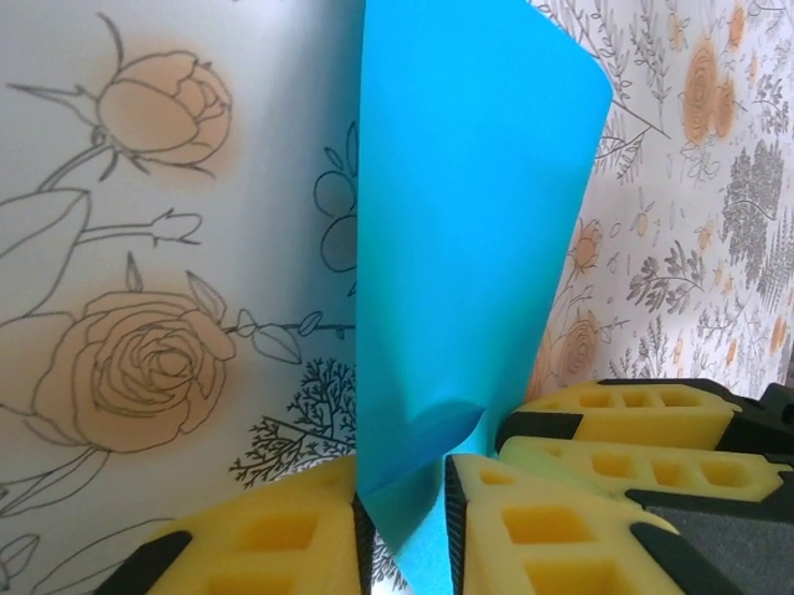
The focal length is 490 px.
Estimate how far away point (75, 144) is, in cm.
6.4
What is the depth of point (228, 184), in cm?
7.9
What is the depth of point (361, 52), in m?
0.092
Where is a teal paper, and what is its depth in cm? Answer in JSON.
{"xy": [486, 104], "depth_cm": 10.5}
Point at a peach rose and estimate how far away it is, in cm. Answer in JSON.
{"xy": [133, 378], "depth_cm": 7.4}
